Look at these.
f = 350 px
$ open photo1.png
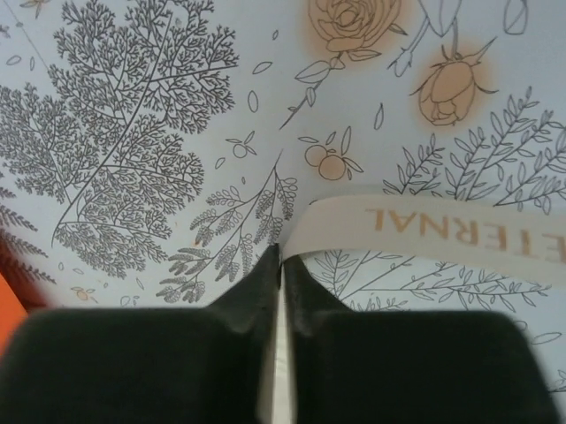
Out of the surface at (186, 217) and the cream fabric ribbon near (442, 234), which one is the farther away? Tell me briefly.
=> the surface at (186, 217)
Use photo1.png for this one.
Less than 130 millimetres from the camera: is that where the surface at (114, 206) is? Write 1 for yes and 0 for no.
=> 0
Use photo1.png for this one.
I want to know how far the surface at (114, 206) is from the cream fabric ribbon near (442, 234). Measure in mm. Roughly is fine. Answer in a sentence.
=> The distance is about 146 millimetres.
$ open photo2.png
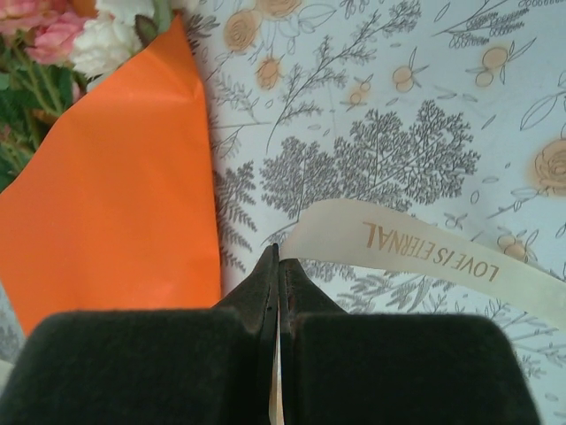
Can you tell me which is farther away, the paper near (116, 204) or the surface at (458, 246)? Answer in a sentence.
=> The paper near (116, 204) is the farther one.
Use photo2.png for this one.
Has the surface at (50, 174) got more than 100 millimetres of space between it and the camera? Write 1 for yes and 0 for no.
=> 1
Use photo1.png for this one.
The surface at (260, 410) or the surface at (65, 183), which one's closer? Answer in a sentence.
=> That would be the surface at (260, 410).
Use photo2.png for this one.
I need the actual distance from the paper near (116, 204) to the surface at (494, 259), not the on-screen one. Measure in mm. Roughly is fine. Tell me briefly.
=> Looks like 285 millimetres.
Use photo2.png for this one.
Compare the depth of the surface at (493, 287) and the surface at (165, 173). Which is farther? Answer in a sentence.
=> The surface at (165, 173) is deeper.
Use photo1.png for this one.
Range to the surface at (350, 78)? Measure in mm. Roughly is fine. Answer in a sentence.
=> The camera is 113 millimetres from the surface at (350, 78).
